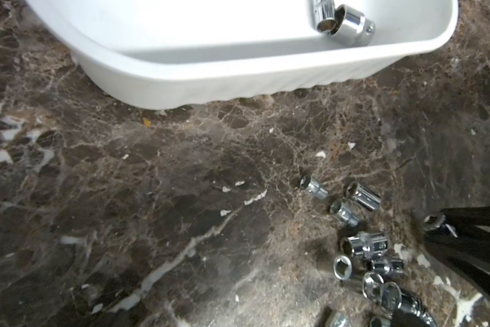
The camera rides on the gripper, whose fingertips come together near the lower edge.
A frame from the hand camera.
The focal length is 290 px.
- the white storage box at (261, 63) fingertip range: 0.10 meters
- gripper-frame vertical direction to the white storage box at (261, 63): up
